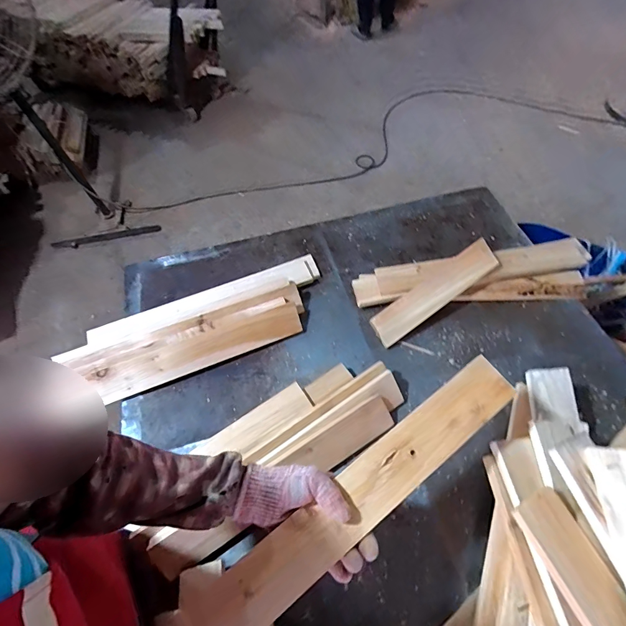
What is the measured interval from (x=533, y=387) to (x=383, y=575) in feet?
1.282

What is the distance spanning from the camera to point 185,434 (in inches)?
26.93

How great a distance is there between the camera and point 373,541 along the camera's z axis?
16.35 inches

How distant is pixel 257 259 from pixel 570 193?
5.874 ft

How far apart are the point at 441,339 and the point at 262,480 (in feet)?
1.637

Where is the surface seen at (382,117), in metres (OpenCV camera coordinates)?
(0.408, -1.152, 2.132)

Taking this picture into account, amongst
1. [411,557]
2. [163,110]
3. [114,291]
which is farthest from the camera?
[163,110]

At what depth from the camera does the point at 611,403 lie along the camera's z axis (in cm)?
67.2

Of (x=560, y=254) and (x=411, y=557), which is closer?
(x=411, y=557)

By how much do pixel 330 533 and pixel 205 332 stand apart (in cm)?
46.6

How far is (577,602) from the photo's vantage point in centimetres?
43.6

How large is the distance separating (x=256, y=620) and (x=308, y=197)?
1.869 meters

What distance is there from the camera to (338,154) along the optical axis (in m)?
2.049

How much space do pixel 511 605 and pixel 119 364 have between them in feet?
2.456

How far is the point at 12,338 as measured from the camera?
5.126 ft

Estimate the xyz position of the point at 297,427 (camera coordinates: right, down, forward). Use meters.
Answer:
(-0.028, 0.201, 0.637)

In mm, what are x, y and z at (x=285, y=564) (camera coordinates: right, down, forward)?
(-30, 280, 403)

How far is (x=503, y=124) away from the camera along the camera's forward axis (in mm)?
2091

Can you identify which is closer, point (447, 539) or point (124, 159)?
point (447, 539)

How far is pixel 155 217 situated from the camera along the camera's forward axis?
1.955 meters

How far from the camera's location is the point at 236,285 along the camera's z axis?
2.679ft

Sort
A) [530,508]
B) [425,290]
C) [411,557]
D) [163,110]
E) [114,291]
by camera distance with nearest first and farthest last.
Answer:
[530,508] → [411,557] → [425,290] → [114,291] → [163,110]

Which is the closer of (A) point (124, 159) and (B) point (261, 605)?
(B) point (261, 605)
